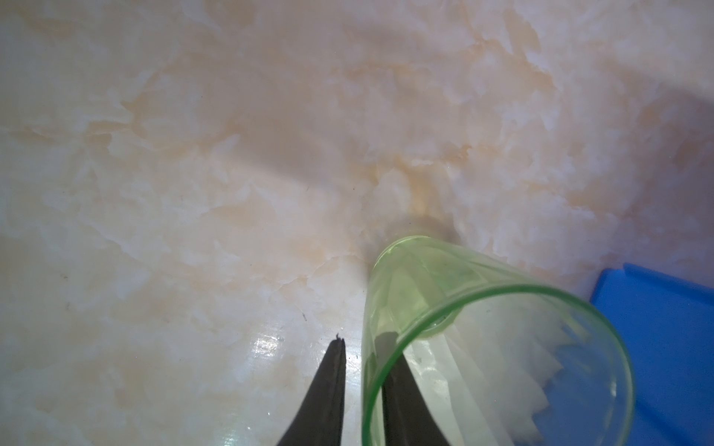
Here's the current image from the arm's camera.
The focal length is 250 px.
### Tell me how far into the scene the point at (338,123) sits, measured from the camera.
about 5.7 inches

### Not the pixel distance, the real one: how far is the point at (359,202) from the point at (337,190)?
about 0.6 inches

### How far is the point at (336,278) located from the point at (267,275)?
about 1.7 inches

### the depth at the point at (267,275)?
about 6.1 inches

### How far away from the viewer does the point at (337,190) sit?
about 5.9 inches

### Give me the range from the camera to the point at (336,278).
about 6.2 inches

